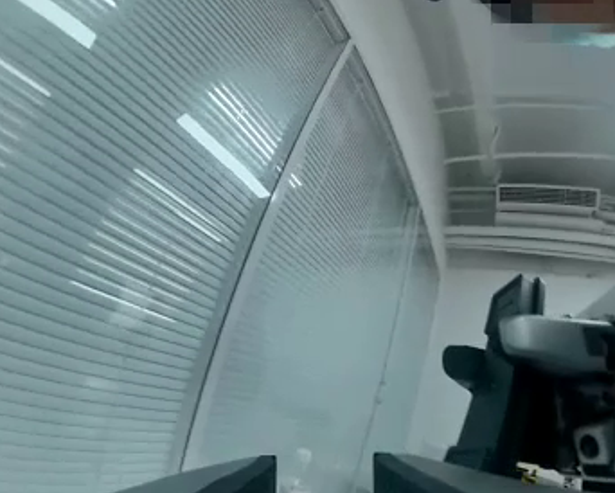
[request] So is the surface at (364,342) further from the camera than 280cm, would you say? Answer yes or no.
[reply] no
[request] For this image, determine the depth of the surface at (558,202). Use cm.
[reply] 181.3cm or so.
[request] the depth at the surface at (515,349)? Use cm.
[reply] Looks like 11.1cm.
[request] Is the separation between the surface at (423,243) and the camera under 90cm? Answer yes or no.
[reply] no
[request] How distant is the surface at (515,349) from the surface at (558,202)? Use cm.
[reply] Straight line: 262.6cm.
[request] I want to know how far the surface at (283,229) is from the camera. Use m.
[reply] About 0.735m.
